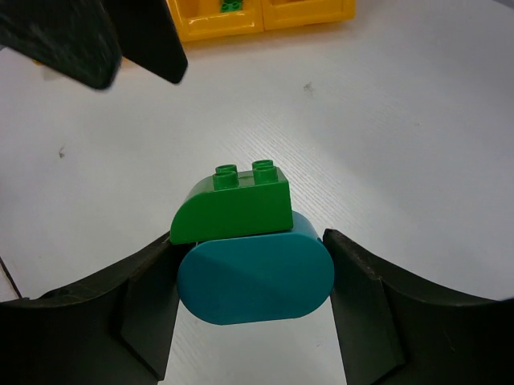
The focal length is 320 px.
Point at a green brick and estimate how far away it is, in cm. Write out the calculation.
Pixel: (230, 204)
Endpoints: (181, 207), (289, 193)
Span in pixels = √((289 - 181)² + (207 - 193)²) = 109 px
True span ≈ 4.1 cm
Depth = focal length × true span / span in pixels = 320 × 4.1 / 109 = 12.0 cm
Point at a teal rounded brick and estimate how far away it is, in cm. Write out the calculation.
Pixel: (267, 277)
Endpoints: (184, 303), (329, 253)
Span in pixels = √((329 - 184)² + (303 - 253)²) = 153 px
True span ≈ 6.2 cm
Depth = focal length × true span / span in pixels = 320 × 6.2 / 153 = 13.0 cm
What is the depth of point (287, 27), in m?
0.456
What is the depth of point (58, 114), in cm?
47.3
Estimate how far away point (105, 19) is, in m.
0.078
